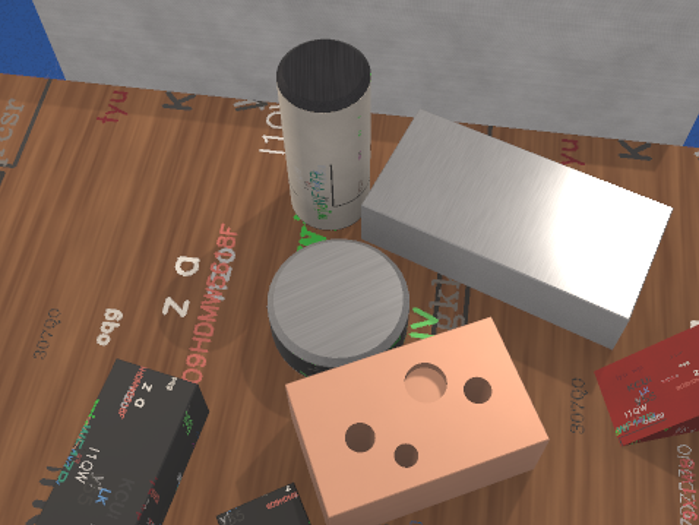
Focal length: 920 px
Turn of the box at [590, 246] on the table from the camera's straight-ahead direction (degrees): 61°
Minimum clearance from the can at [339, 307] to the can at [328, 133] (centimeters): 2 centimetres
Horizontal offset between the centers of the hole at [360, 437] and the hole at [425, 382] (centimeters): 5 centimetres
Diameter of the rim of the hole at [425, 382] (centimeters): 2 centimetres
